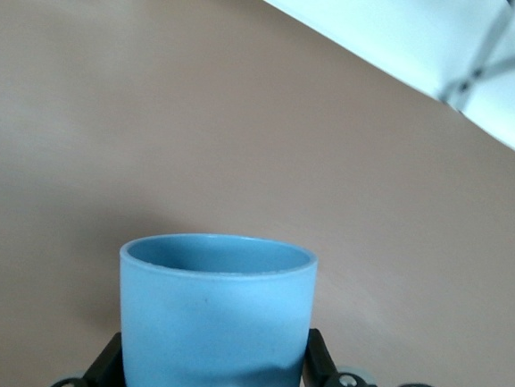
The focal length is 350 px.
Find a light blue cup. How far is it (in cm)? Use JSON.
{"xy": [217, 306], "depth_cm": 10.9}
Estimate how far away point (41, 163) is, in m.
0.33
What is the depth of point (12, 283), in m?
0.31
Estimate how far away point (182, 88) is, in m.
0.34
